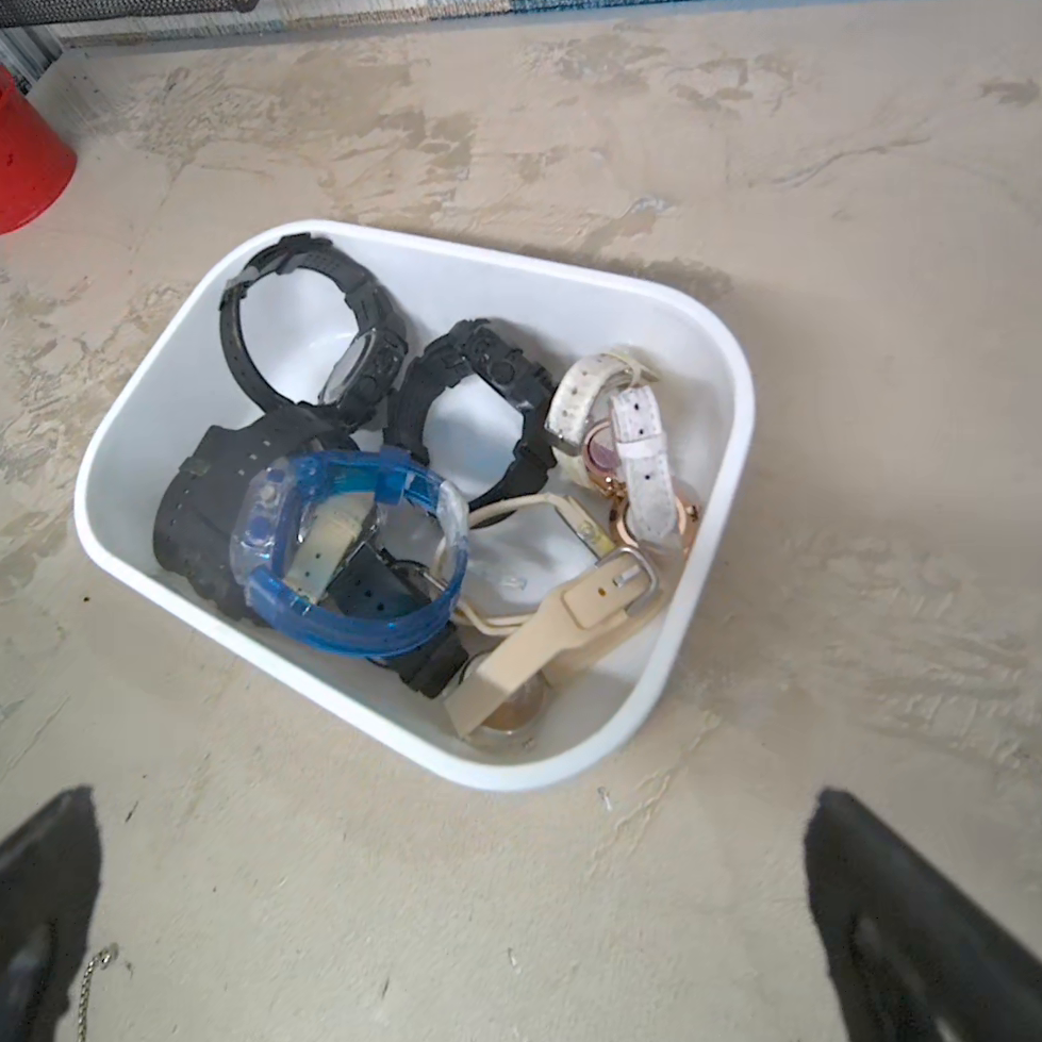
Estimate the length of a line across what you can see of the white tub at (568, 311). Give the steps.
Actual size ≈ 16.8 cm
Edges: (300, 693), (557, 264)
Size in pixels = √((557 - 300)² + (693 - 264)²) = 500 px
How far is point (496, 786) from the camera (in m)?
0.191
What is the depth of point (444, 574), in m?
0.273
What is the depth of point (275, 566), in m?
0.229
